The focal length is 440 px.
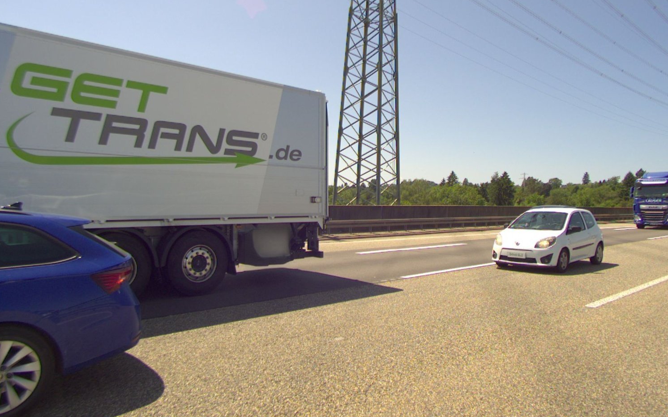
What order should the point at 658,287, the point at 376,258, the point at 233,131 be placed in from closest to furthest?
the point at 233,131 → the point at 658,287 → the point at 376,258

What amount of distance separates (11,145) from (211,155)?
2.76 metres

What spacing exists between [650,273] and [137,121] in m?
11.0

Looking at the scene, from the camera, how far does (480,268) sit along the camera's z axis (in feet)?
34.9

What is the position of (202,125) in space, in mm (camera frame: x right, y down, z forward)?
(-2134, -1284, 7149)

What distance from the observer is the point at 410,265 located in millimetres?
11033

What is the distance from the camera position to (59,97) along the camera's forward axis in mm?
5838

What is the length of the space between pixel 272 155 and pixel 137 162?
7.89ft

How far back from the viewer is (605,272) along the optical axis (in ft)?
33.6

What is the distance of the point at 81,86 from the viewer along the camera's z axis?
6027 mm

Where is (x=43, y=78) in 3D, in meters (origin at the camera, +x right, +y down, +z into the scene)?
(-3.80, -1.64, 5.74)

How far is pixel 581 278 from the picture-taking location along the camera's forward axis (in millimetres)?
9274

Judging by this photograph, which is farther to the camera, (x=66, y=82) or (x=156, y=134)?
(x=156, y=134)

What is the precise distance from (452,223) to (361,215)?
7887 millimetres

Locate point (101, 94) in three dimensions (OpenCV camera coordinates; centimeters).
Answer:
(-327, -155, 619)

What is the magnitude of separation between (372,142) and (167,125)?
54311mm

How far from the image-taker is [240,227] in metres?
8.32

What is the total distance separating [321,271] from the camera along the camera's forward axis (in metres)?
10.00

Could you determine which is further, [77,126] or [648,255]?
[648,255]

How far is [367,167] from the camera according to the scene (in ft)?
177

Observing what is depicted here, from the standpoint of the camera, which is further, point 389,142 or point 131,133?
point 389,142

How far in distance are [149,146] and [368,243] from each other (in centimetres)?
1186

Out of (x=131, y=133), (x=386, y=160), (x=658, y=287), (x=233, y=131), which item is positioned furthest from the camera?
(x=386, y=160)
